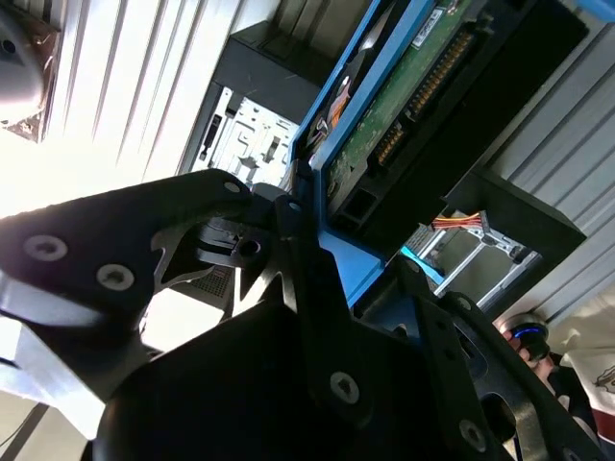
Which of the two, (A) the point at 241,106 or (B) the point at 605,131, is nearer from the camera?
(A) the point at 241,106

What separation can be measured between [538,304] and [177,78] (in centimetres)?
64.0

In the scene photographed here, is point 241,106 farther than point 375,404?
Yes

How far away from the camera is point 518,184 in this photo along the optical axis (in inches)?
20.13

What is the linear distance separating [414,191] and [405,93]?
0.031m

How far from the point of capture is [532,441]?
89 millimetres

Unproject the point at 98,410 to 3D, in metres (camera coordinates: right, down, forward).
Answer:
(-0.034, 0.029, 0.061)

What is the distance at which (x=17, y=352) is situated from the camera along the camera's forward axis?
0.067 metres

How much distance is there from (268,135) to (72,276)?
0.907ft

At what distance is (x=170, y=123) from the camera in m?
0.496

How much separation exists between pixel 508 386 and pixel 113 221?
0.107m

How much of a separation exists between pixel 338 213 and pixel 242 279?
1.61 inches

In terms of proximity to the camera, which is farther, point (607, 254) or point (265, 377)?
point (607, 254)

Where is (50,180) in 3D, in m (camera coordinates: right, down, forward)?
(-0.376, -0.071, 0.553)

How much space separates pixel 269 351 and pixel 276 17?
434mm

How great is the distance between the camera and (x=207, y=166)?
1.118ft

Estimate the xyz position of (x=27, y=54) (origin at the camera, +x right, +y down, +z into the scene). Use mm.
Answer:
(-323, -202, 435)

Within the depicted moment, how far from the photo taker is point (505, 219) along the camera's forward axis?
1.120 ft

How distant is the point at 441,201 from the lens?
124 millimetres

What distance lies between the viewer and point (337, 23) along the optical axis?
0.420 meters

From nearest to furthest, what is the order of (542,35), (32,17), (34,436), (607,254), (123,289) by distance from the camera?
(123,289)
(542,35)
(32,17)
(607,254)
(34,436)

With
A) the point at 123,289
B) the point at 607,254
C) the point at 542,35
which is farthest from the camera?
the point at 607,254

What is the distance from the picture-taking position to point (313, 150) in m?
0.191
